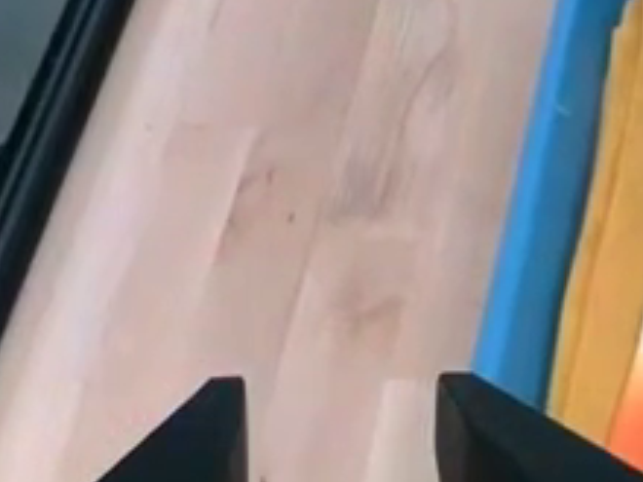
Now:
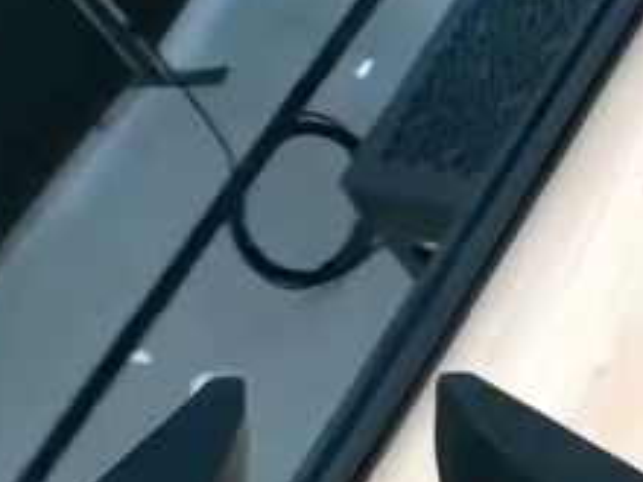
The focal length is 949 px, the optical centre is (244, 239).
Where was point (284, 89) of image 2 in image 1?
[9, 119]
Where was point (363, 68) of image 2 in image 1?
hidden
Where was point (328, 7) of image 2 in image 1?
[34, 32]
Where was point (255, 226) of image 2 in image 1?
hidden
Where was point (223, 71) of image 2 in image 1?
out of view
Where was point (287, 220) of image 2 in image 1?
hidden
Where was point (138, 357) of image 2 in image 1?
out of view
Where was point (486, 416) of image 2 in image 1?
on the gripper
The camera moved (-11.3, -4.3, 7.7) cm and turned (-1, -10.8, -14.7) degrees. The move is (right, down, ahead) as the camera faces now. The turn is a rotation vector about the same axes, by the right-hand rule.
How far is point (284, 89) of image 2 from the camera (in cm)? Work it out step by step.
In image 1: (9, 119)
Lens distortion: small
Corrected for the turn = (9, 119) rotated by (1, 10.8, 14.7) degrees = (229, 73)
Shift in x = 229 - 284 = -55 px
Pixels from centre = 229 - 244 = -15 px
Depth = (focal length * move right - pixels from centre * move ahead) / shift = (949 * (-11.3) - (-15) * 7.7) / (-55) = (-10723.7 - (-115.5)) / (-55) = -10608.2 / (-55) = 192.9 cm
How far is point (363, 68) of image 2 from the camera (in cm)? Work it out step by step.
In image 1: hidden, so can't triangulate
Estimated depth ~ 183.2 cm
